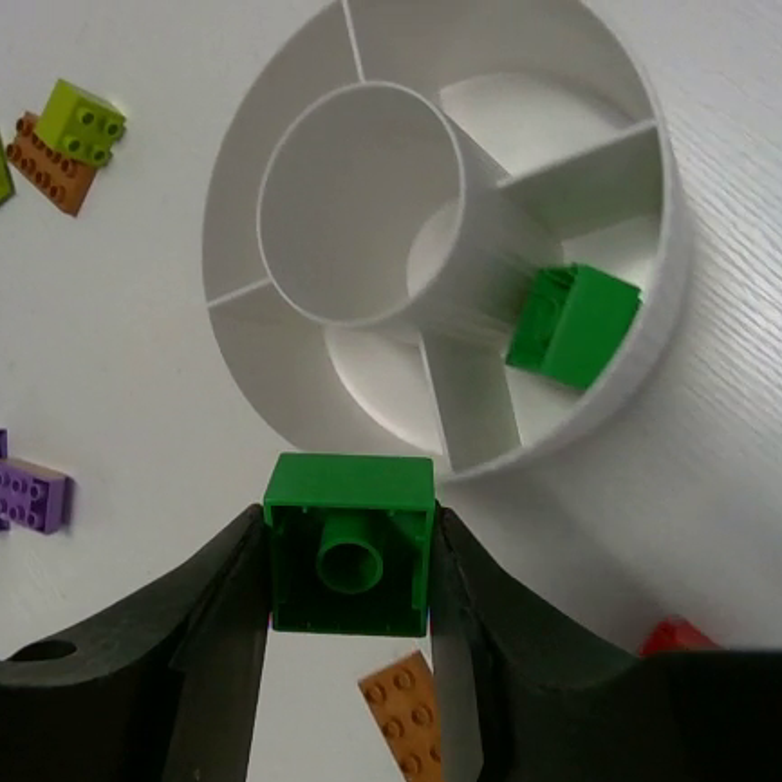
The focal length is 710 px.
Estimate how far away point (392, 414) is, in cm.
28.7
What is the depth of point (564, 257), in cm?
24.6
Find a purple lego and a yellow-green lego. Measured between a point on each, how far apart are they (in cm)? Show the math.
Purple lego: pixel (24, 492), depth ≈ 40.1 cm
Yellow-green lego: pixel (80, 125), depth ≈ 36.6 cm
Gap across the image ≈ 19.9 cm
Depth gap = 40.1 - 36.6 = 3.5 cm
Distance = sqrt(gap across the image^2 + depth gap^2) = sqrt(19.9^2 + 3.5^2) = 20.2 cm
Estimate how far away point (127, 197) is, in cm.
38.3
